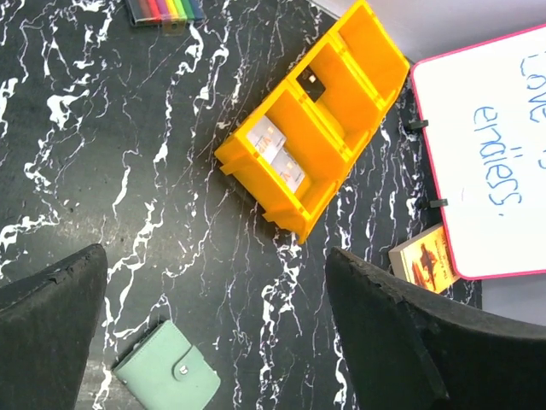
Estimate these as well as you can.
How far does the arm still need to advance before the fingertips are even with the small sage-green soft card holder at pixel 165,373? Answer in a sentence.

To be level with the small sage-green soft card holder at pixel 165,373, the gripper must still advance 3.7 cm.

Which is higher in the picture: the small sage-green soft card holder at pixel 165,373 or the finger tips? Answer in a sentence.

In the picture, the finger tips appear higher than the small sage-green soft card holder at pixel 165,373.

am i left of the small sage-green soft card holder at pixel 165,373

Nope.

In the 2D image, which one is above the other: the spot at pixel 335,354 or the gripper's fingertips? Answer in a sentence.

In the 2D image, the gripper's fingertips are above the spot at pixel 335,354.

